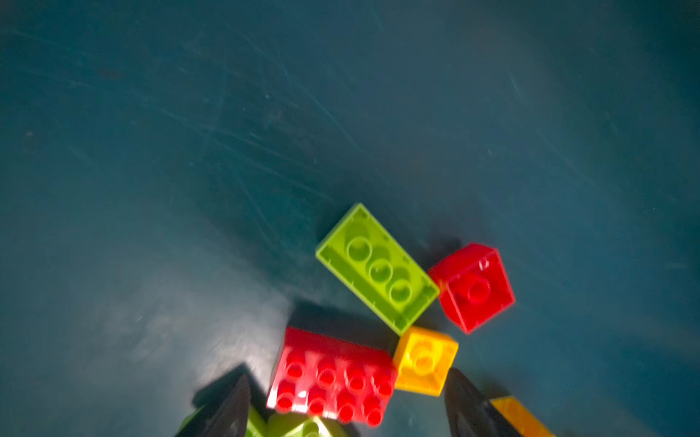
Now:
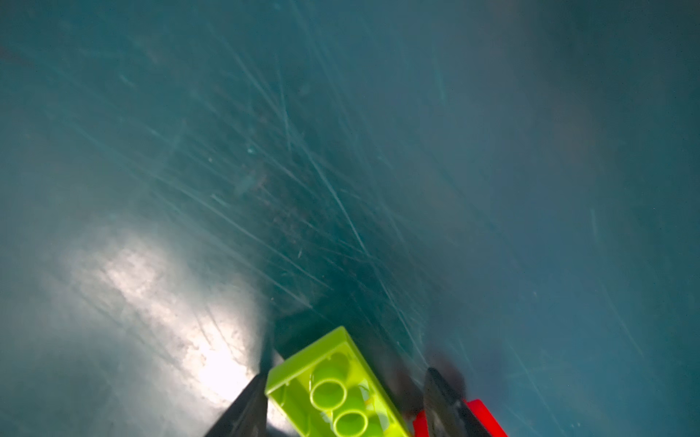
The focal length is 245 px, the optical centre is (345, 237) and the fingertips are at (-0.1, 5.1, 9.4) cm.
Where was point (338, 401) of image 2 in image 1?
[367, 254]
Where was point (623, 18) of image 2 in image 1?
out of view
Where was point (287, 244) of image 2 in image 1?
[305, 156]
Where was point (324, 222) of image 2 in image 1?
[326, 134]
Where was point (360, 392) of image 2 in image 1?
[381, 247]
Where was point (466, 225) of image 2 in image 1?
[422, 113]
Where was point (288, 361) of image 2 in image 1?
[325, 235]
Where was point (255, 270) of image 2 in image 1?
[288, 180]
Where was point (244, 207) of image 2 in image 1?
[271, 136]
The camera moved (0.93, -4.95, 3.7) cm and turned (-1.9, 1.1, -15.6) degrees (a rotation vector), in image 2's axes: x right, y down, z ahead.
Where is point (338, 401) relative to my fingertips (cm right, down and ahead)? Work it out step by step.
Match in image 1: (367, 254)
Lens distortion: small
With the camera's turn undone = (367, 254) rotated by (1.9, -1.1, 15.6) degrees = (358, 251)
Parallax in y = 251 - 401 = -150 px
Pixels from centre = 251 - 237 = 14 px
Depth = (focal length · move down - pixels from centre · move ahead) / parallax = (245 · (-4.95) - 14 · 3.7) / (-150) = (-1212.75 - 51.8) / (-150) = -1264.55 / (-150) = 8.4 cm
Right of the camera ≈ -0.2 cm
Down from the camera ≈ 5.2 cm
Offset = (right, down, depth) - fingertips = (-0.2, 5.2, 8.4) - (-0.1, 5.1, 9.4) = (-0.1, 0.1, -1.0) cm
Would the fingertips close on that exact spot? yes
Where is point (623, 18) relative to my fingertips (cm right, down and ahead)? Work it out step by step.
Match in image 1: out of view, so can't triangulate
Depth ≈ 8.3 cm
Right of the camera ≈ 9.3 cm
Down from the camera ≈ -6.9 cm
Offset = (right, down, depth) - fingertips = (9.3, -6.9, 8.3) - (-0.1, 5.1, 9.4) = (9.4, -12.0, -1.1) cm
Would the fingertips close on that exact spot? no
